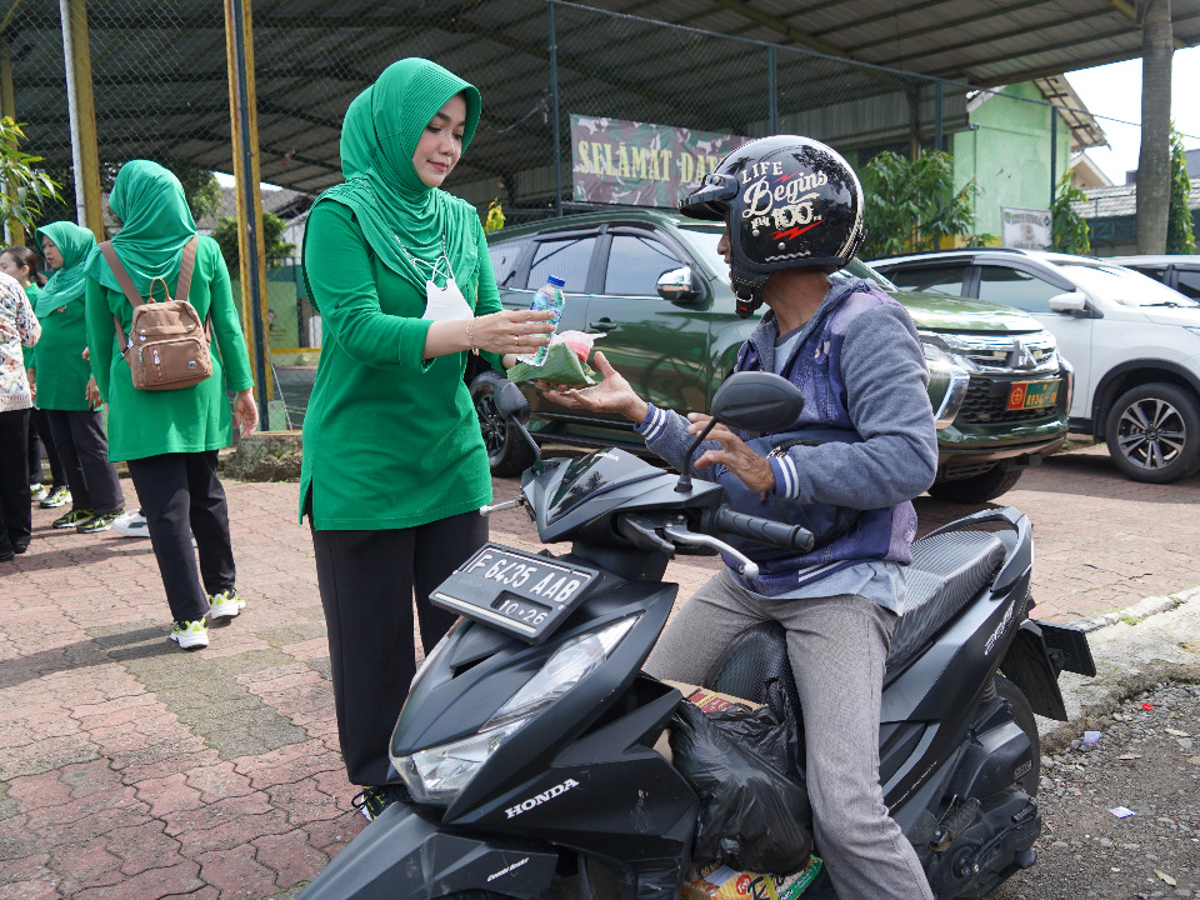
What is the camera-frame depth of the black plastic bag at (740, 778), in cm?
188.3
